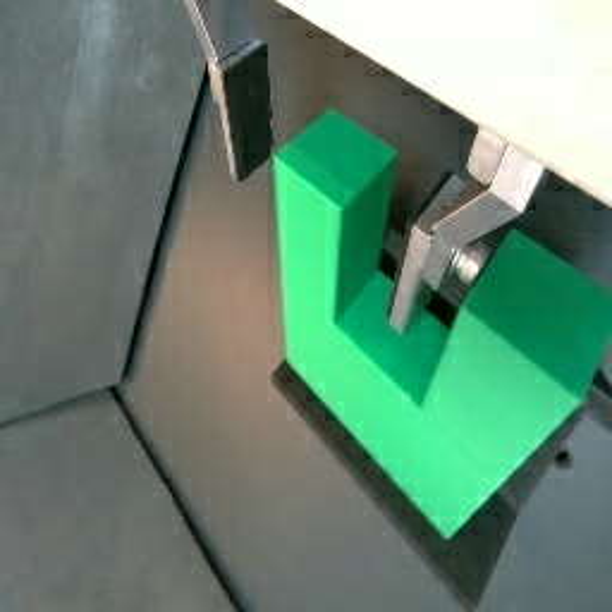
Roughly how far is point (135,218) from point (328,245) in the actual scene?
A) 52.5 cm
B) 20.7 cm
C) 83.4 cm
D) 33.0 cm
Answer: B
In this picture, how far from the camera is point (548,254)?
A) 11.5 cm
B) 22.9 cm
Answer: A
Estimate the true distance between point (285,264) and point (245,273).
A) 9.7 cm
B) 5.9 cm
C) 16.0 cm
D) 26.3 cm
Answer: A
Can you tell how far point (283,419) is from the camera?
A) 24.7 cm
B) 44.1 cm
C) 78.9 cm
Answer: A
